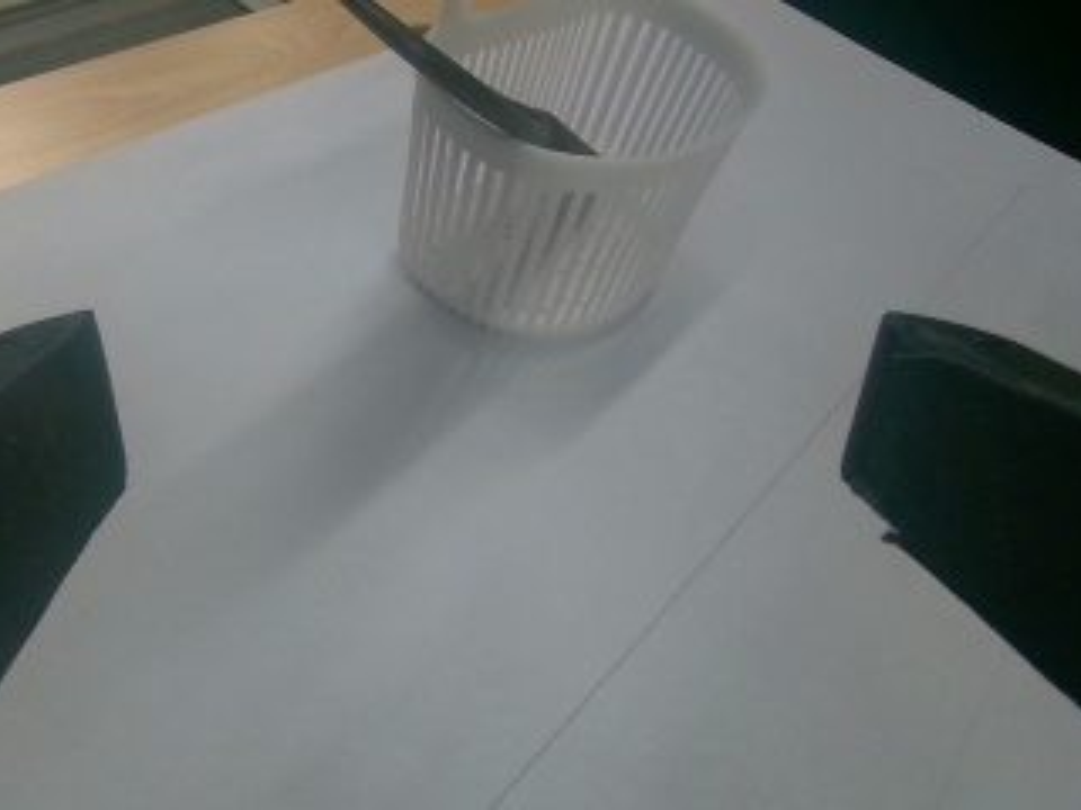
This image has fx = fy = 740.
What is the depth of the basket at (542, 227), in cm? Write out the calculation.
Real span ≈ 10.3 cm
Opposite edges: (409, 147), (708, 178)
Apparent span = sqrt((708 - 409)^2 + (178 - 147)^2) = 301 px
Depth = focal length * real span / apparent span = 740 * 10.3 / 301 = 25.3 cm
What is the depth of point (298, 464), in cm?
25.1
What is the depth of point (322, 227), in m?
0.320
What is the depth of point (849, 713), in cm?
22.9
